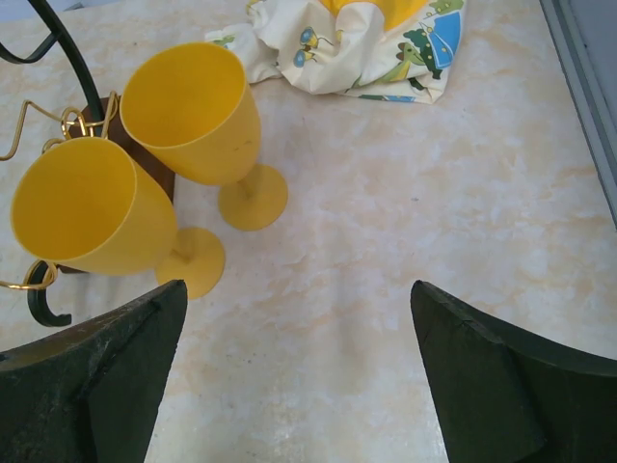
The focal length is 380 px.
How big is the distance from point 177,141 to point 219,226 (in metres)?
0.113

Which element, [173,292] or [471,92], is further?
[471,92]

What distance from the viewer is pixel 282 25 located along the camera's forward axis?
1.254 feet

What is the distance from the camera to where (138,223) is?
228 millimetres

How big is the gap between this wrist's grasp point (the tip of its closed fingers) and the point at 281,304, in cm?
21.4

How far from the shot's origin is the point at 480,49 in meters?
0.414

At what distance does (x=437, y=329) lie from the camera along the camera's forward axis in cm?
12.0

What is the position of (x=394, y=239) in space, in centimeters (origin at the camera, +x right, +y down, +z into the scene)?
(8.3, 0.5, 36.1)

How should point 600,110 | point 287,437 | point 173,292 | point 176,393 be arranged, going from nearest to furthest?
point 173,292 → point 287,437 → point 176,393 → point 600,110

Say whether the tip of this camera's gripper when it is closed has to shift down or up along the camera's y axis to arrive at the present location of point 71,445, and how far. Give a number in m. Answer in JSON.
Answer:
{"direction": "down", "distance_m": 0.023}

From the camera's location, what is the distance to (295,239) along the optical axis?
0.375m

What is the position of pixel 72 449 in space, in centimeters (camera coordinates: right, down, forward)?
(-4.8, 4.4, 7.6)

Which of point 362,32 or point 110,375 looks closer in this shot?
point 110,375

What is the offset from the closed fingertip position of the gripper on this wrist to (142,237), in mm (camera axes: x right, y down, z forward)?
(-101, -18, 89)

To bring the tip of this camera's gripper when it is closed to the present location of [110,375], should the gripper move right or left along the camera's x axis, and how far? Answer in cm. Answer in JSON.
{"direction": "left", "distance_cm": 4.4}

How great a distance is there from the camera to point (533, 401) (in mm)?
70

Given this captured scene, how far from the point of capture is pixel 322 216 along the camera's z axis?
0.379 meters

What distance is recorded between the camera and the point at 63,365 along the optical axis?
0.073 m

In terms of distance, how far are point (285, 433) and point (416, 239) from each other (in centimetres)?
20.9

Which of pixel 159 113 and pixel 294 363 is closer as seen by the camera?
pixel 159 113

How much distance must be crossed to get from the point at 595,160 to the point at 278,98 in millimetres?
329

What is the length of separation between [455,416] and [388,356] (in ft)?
0.761

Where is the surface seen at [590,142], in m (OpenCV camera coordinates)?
(0.275, -0.090, 0.364)

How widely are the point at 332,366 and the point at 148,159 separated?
28.9cm

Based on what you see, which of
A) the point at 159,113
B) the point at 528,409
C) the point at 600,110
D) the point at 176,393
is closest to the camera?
the point at 528,409

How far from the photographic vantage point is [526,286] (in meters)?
0.331

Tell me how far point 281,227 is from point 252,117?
14.6 centimetres
